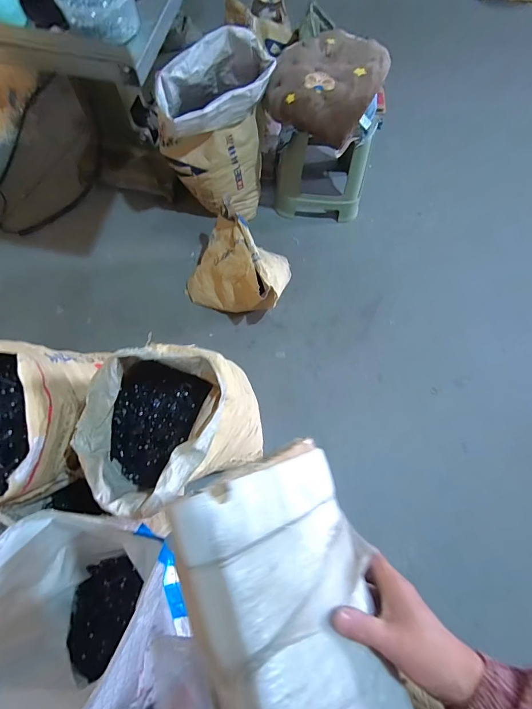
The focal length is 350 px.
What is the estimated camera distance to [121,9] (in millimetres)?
720

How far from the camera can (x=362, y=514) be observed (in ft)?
4.34

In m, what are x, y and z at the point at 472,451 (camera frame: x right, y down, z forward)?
(0.768, 0.362, 1.317)

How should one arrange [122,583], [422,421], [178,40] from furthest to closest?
[178,40]
[422,421]
[122,583]

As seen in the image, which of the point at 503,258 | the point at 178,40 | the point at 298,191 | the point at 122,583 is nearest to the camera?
the point at 122,583

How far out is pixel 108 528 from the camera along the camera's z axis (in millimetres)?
656

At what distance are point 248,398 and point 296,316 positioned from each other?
1.838 ft

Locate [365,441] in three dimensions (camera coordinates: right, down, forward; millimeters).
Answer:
(386, 337, 1377)

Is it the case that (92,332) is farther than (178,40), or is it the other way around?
(178,40)

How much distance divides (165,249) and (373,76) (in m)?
1.02

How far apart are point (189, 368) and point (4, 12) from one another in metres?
0.81

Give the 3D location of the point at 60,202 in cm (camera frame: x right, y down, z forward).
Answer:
(-91.9, -68.1, 158.8)

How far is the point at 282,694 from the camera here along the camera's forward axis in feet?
0.85

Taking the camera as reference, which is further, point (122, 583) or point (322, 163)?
point (322, 163)

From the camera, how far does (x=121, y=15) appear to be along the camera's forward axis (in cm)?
72.1

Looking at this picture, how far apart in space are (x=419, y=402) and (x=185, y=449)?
98.3cm

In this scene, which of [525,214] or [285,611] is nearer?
[285,611]

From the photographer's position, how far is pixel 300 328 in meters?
1.45

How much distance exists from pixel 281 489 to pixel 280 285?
115.2 centimetres

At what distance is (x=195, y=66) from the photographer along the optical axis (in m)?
1.13

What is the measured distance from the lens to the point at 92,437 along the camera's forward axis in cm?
78.3

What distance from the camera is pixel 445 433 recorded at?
1.33 metres

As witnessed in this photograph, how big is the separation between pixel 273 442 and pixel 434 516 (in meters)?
0.66
